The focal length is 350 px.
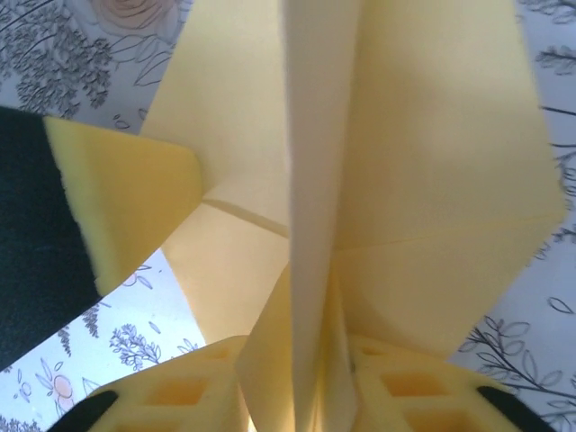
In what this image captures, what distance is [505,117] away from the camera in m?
0.08

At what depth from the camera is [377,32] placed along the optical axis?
86 millimetres

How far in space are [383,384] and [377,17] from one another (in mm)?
83

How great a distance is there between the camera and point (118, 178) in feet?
0.23

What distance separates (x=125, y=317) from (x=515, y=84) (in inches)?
5.62

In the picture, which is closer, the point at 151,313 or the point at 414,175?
the point at 414,175

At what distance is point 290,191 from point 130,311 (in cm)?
8.2

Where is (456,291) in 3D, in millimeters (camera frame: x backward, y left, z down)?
(-90, -43, 19)

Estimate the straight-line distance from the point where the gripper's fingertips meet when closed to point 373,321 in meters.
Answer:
0.02

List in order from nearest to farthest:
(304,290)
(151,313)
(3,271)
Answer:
(3,271) → (304,290) → (151,313)

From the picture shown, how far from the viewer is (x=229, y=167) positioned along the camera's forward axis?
104mm

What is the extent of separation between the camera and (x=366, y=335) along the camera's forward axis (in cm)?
9.8

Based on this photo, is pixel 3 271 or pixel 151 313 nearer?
pixel 3 271

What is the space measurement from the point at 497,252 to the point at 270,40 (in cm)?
8.1

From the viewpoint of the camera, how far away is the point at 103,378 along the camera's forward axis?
0.14 metres

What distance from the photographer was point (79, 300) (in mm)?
67

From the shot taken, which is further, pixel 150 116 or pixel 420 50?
pixel 150 116

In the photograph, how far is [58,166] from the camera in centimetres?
6.2

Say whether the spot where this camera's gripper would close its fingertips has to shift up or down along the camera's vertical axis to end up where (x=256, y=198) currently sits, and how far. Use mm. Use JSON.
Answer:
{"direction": "up", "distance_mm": 41}

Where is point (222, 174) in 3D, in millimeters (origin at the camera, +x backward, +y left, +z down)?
(-106, 20, -12)

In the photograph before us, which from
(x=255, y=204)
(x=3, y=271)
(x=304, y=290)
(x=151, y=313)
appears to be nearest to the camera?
(x=3, y=271)

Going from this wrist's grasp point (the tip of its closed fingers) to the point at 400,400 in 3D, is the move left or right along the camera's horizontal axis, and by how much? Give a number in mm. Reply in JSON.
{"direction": "right", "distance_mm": 17}

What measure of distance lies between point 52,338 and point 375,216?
145 millimetres

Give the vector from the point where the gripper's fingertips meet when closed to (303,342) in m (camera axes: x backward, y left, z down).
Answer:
(0.013, -0.002, -0.007)

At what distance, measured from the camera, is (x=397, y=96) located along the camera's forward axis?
0.09 meters

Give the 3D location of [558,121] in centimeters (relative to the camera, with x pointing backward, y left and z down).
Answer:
(-7.9, -6.1, -2.1)

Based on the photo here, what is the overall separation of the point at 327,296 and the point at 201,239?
0.150 feet
